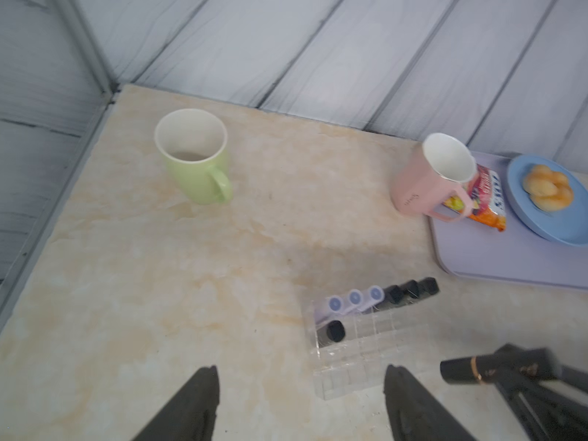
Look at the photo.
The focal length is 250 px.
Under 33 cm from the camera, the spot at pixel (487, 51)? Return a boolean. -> false
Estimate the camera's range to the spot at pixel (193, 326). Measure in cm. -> The depth is 29.4 cm.
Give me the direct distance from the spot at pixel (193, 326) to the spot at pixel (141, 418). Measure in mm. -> 93 mm
